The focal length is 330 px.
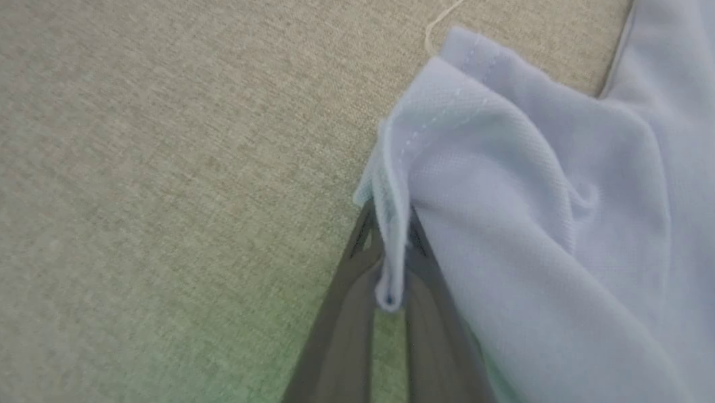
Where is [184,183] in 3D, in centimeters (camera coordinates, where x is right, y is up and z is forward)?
(-5.4, 0.6, 10.6)

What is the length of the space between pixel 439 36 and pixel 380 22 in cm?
2.3

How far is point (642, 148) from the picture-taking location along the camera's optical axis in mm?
108

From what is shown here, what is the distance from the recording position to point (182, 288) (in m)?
0.101

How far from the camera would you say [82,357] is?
99 millimetres

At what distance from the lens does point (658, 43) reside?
0.120 m

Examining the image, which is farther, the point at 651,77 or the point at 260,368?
the point at 651,77

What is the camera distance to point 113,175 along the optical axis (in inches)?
4.17

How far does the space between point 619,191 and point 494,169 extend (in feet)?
0.155

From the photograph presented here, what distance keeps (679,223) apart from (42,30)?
23.7cm

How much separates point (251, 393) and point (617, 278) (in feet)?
0.398

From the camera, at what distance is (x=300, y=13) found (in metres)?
0.121

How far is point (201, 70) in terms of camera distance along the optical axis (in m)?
0.113

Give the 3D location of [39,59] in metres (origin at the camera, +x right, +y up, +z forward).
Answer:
(-0.110, 0.049, 0.113)

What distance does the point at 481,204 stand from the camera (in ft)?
0.339

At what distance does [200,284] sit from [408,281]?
63 mm

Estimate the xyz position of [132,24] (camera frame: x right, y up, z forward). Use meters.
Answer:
(-0.080, 0.063, 0.117)

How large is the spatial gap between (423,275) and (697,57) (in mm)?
143

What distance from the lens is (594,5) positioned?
0.133 meters
